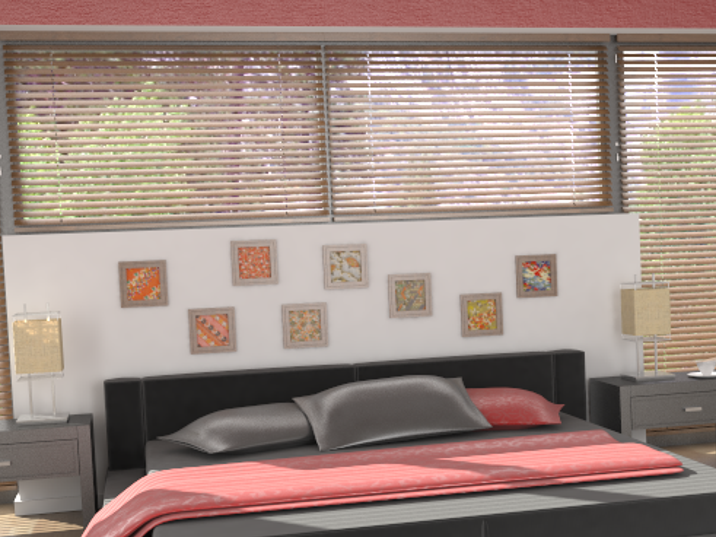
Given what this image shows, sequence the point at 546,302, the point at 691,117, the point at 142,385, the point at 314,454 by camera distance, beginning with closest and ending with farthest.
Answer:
the point at 314,454
the point at 142,385
the point at 546,302
the point at 691,117

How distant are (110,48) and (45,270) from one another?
106cm

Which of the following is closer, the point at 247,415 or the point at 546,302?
the point at 247,415

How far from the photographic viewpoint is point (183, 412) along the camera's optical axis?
5624 millimetres

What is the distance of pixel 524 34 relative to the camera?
20.8ft

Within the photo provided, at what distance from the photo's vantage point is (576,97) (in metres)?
6.41

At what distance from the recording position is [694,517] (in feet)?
12.4

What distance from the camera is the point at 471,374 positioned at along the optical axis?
5841mm

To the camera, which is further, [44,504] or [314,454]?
[44,504]

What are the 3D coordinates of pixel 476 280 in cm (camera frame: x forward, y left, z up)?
(603, -55, -6)

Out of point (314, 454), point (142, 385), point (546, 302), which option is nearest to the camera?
point (314, 454)

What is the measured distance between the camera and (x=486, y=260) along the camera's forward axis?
19.8 feet

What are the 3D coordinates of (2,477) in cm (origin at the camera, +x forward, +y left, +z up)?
(526, 140, -83)

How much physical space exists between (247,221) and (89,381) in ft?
3.38

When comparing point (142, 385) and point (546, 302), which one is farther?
point (546, 302)

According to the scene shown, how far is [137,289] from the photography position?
18.9 feet

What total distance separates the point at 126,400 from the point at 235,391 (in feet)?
1.50

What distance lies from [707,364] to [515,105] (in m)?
1.57

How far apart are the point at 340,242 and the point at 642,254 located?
5.40 feet

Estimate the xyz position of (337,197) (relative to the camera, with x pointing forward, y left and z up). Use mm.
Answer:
(6197, 92, 334)

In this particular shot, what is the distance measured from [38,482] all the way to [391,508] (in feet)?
7.79

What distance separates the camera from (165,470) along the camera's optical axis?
462 centimetres

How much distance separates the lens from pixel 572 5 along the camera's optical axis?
6.20 m
